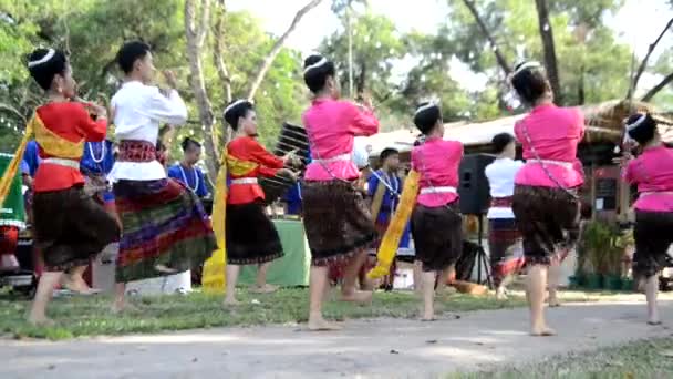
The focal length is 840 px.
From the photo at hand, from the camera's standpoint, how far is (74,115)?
5.38 meters

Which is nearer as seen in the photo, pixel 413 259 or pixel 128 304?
pixel 128 304

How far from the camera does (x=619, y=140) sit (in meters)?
12.5

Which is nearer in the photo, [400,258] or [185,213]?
[185,213]

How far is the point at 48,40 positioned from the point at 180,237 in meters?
18.5

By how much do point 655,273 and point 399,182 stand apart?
3.84 meters

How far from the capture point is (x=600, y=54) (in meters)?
25.5

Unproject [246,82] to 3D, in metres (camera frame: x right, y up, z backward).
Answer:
(-2.35, 2.78, -21.83)

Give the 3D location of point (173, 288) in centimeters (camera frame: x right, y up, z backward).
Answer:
(-163, -99, -834)

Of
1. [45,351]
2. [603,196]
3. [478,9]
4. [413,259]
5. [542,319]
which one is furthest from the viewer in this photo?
[478,9]

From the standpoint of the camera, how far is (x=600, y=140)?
1276 centimetres

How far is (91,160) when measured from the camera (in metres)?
7.85

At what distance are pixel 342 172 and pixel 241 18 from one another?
1857 cm

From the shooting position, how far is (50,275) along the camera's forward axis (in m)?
5.26

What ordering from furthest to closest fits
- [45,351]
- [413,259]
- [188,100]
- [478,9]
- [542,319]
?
1. [478,9]
2. [188,100]
3. [413,259]
4. [542,319]
5. [45,351]

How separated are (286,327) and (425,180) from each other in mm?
1871

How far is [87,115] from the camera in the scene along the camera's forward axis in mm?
5445

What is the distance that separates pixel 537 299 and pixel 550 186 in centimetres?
75

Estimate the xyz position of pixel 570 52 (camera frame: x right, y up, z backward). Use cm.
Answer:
(708, 413, -2533)

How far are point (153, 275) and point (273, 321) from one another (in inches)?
38.0

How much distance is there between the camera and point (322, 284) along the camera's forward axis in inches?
215

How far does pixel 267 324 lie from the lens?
5.70 meters

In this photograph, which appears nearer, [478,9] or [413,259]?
[413,259]
